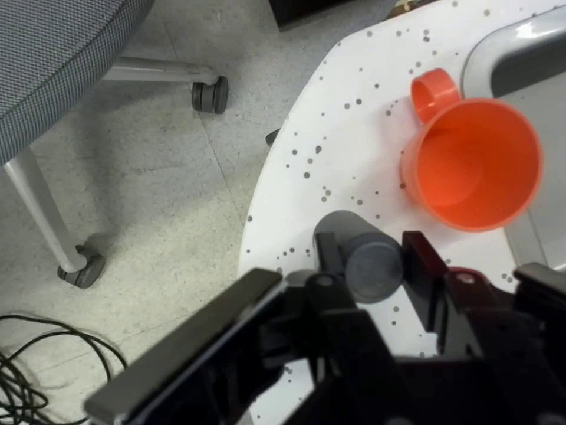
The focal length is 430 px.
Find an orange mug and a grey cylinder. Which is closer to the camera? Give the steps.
Orange mug: pixel (475, 165), depth ≈ 21.8 cm
Grey cylinder: pixel (374, 268), depth ≈ 15.5 cm
Compare the depths: 15.5 < 21.8
Closer: grey cylinder
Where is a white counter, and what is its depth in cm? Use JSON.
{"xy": [345, 129], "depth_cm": 22.0}
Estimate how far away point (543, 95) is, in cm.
28.7
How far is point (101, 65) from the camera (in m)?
0.325
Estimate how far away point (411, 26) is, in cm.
21.8
